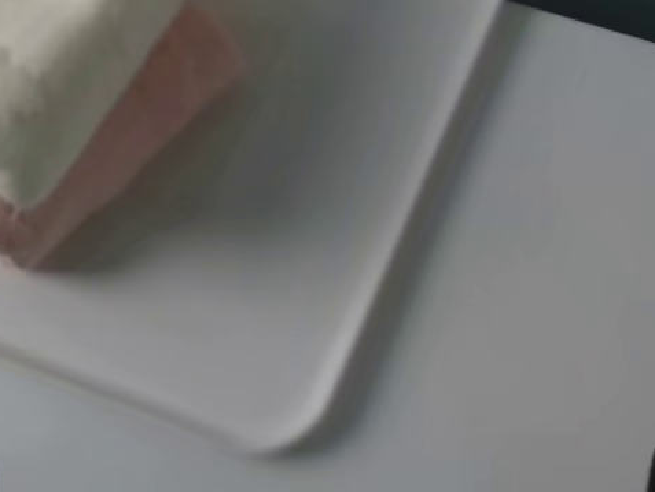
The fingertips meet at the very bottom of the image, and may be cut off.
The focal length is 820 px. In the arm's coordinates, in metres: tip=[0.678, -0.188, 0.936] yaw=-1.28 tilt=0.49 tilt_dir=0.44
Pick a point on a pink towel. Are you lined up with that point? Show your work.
Pink towel: pixel (197, 62)
Where the gripper would land: (340, 382)
Offset right in the picture ≈ -0.052 m
Offset up in the picture ≈ 0.121 m
Picture right, in the arm's axes = (cos(yaw), sin(yaw)) = (cos(-1.28), sin(-1.28)) = (0.287, -0.958)
Picture up, in the arm's axes = (-sin(yaw), cos(yaw)) = (0.958, 0.287)
Move = offset right · picture right + offset up · picture up = -0.052 · (0.287, -0.958) + 0.121 · (0.958, 0.287) = (0.101, 0.085) m
Target = tip + move = (0.678, -0.188) + (0.101, 0.085) = (0.779, -0.103) m
Length of the move = √(0.101² + 0.085²) = 0.132 m
Lined up (within 0.02 m)? 0.132 ≥ 0.02, so no
